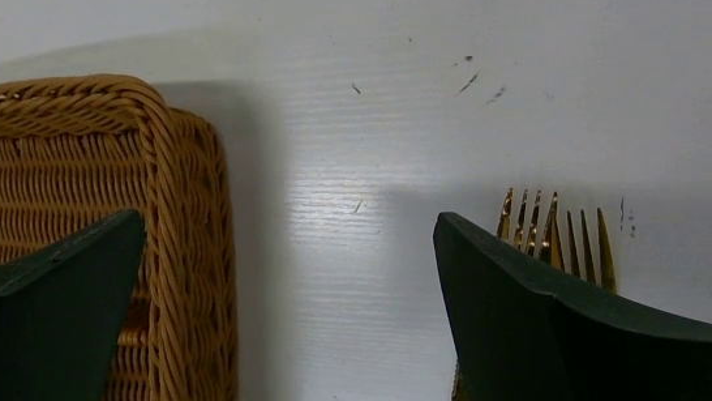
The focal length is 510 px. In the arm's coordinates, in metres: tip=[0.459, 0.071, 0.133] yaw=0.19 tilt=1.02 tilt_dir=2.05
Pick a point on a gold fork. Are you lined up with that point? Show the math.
Gold fork: pixel (545, 248)
Spot straight below the gripper: (392, 214)
Offset right in the image ≈ 0.069 m
Offset up in the image ≈ -0.014 m
Image right, in the arm's axes = (cos(yaw), sin(yaw)) = (cos(0.19), sin(0.19)) = (0.982, 0.189)
Image up, in the arm's axes = (-sin(yaw), cos(yaw)) = (-0.189, 0.982)
Move = offset right × image right + offset up × image up = 0.069 × (0.982, 0.189) + (-0.014) × (-0.189, 0.982) = (0.070, -0.001) m
Target = tip + move = (0.459, 0.071) + (0.070, -0.001) = (0.529, 0.070) m
Distance to move = √(0.070² + (-0.001)²) = 0.070 m
Lined up (within 0.02 m)? 0.070 ≥ 0.02, so no
